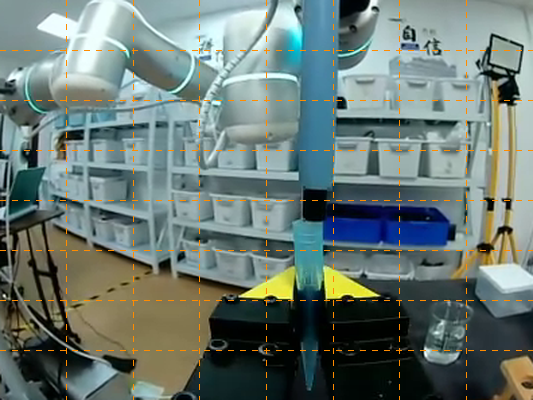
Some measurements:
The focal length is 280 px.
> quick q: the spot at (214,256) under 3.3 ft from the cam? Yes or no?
no
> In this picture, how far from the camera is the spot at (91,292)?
roughly 6.1 ft
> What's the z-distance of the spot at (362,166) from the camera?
roughly 5.4 ft
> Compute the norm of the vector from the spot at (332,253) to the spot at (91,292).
roughly 6.4 ft
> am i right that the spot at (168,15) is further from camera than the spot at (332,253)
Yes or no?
yes
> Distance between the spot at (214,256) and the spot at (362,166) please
roughly 4.6 ft
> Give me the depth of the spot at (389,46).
roughly 6.4 ft
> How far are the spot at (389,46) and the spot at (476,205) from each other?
roughly 5.0 ft
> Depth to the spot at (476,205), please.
roughly 5.9 ft
